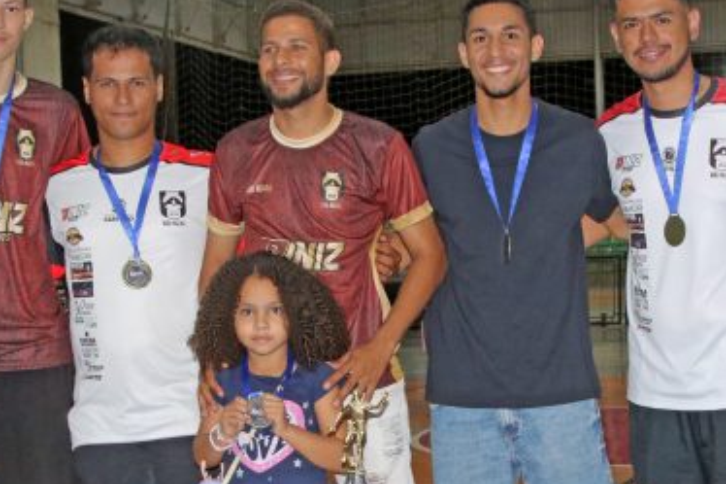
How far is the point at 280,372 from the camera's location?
3.45 m

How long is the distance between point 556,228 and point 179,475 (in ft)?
3.70

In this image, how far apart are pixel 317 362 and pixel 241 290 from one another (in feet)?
0.79

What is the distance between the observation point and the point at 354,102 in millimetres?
27390

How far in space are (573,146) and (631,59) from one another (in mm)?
280

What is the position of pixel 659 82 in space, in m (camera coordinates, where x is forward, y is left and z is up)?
(3.71, -0.73, 0.39)

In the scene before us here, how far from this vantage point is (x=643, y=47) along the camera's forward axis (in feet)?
12.1

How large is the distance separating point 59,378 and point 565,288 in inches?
51.7

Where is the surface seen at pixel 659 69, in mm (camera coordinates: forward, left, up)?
(3668, -721, 419)

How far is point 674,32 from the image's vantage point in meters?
3.69

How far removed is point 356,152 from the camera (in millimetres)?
3672

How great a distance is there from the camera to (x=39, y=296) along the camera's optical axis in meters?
3.86

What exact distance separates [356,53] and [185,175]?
77.6 ft

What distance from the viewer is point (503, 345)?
3.64m

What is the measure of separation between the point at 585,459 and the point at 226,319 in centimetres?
95

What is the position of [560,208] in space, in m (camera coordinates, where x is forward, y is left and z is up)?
(3.67, -0.48, 0.08)

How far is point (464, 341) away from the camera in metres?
3.70

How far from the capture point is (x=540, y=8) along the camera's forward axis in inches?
1050
